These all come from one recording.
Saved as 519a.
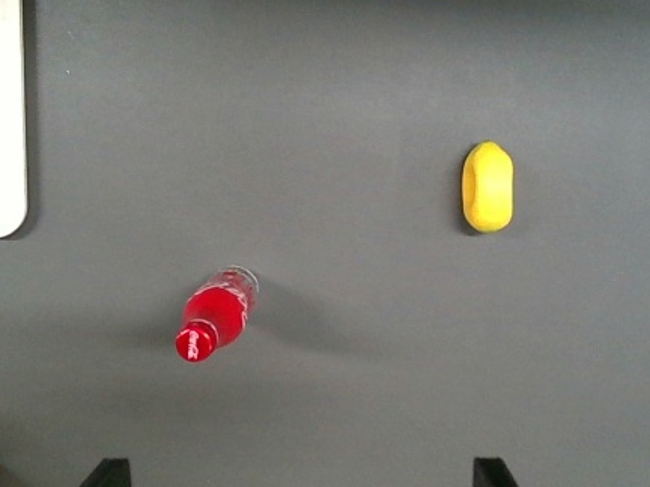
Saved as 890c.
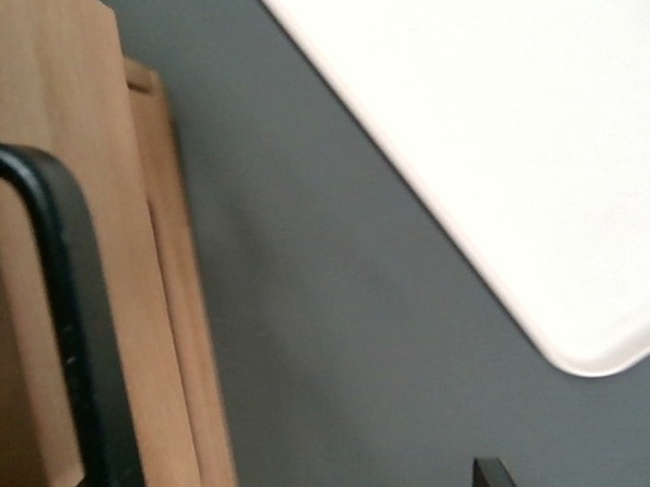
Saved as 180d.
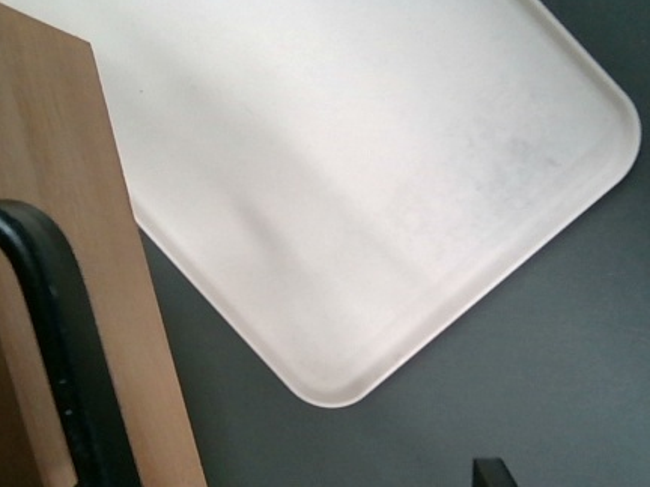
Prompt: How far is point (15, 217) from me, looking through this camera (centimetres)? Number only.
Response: 12.1

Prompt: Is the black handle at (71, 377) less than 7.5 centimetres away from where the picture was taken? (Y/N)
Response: N

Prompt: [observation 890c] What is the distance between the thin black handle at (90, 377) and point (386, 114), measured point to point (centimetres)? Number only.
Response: 29.2

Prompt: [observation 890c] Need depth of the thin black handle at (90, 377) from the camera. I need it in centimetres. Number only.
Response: 11.5

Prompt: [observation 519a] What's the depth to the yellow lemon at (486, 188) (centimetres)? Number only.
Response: 54.4

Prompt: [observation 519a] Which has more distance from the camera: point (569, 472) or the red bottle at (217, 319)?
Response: point (569, 472)

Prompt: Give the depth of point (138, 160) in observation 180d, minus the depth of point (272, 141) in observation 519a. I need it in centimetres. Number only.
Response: -19.4

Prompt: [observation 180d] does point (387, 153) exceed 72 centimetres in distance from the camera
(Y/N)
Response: N

